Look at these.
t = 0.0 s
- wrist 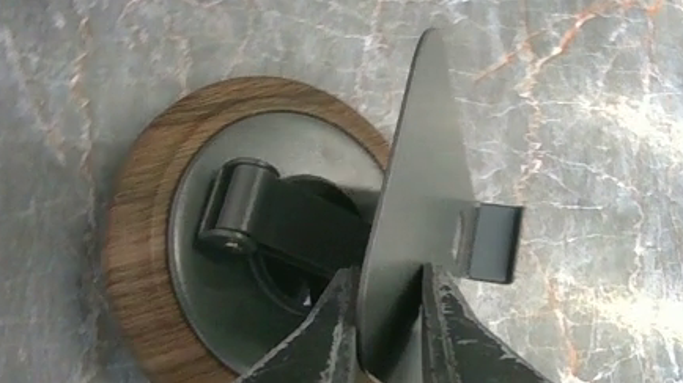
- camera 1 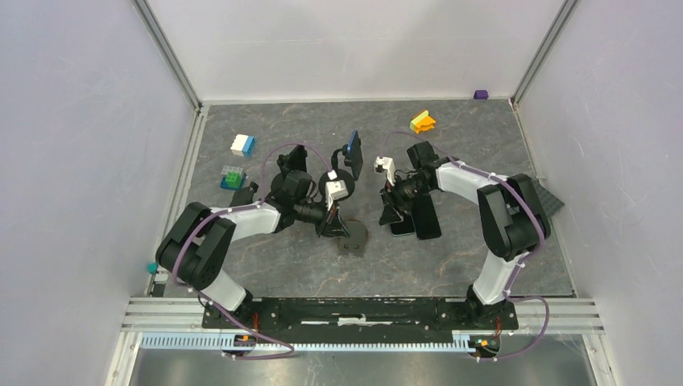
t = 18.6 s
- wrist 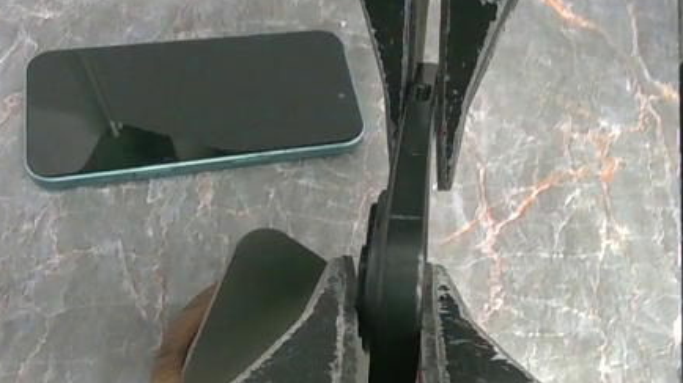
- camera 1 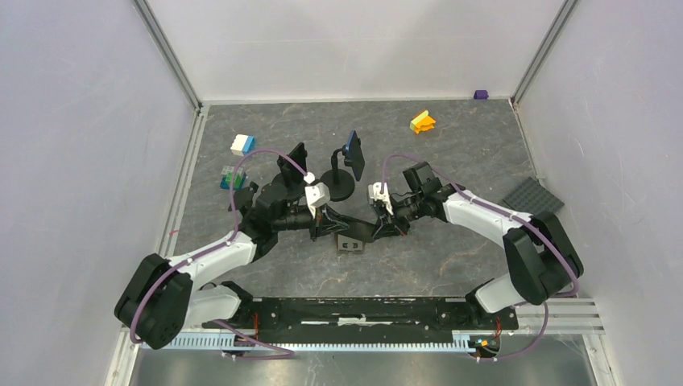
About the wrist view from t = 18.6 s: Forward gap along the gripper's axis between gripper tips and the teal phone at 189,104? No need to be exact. 15 cm
